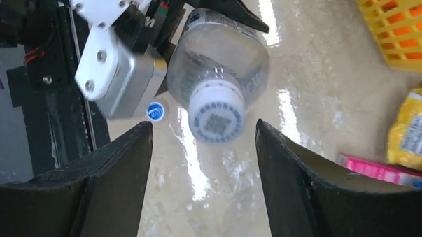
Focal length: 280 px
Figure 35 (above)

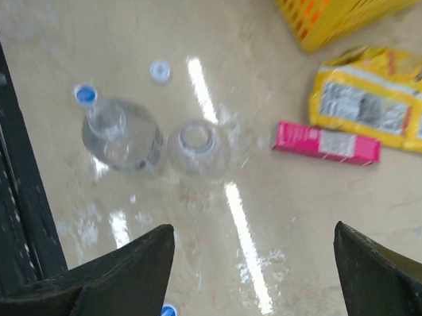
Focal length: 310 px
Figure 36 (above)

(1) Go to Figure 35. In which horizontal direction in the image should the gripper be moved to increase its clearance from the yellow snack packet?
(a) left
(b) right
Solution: (a)
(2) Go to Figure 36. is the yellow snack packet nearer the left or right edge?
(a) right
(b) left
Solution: (a)
